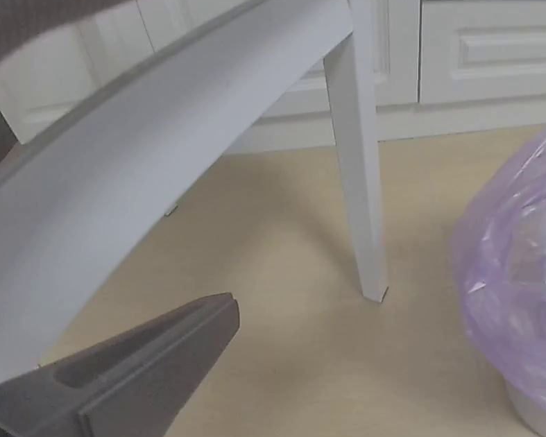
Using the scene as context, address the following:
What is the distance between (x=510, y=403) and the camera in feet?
1.065

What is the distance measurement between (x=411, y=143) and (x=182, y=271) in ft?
1.409

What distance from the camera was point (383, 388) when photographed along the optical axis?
0.384 metres

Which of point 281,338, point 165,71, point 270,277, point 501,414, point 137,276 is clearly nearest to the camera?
point 165,71

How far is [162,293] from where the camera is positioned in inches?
21.27

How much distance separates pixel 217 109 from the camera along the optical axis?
0.411 ft

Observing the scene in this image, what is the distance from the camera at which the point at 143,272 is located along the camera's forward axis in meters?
0.570

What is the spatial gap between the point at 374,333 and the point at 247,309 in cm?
16.6

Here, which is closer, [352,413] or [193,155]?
[193,155]

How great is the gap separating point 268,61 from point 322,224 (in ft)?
1.366

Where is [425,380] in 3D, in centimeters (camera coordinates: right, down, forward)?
(15.5, 18.8, 37.3)

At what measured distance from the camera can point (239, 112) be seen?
134 millimetres

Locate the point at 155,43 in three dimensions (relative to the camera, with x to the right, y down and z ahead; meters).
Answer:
(-0.189, -0.246, 0.508)

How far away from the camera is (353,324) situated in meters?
0.439

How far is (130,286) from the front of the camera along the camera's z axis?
22.08 inches

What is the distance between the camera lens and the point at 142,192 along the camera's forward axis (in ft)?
0.357

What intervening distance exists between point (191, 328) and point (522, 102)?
2.103ft

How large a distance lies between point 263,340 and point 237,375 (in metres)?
0.052

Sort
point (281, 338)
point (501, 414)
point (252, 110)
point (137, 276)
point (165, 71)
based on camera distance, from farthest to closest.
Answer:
point (137, 276) → point (281, 338) → point (501, 414) → point (252, 110) → point (165, 71)

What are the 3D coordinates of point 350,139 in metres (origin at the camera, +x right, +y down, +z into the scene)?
(0.053, -0.056, 0.249)

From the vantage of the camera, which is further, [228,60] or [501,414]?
[501,414]

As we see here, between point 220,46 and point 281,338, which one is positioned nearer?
point 220,46

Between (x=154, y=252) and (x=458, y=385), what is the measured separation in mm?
461
